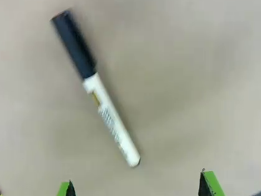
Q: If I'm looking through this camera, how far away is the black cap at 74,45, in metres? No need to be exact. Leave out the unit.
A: 0.15
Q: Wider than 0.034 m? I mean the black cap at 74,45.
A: Nope
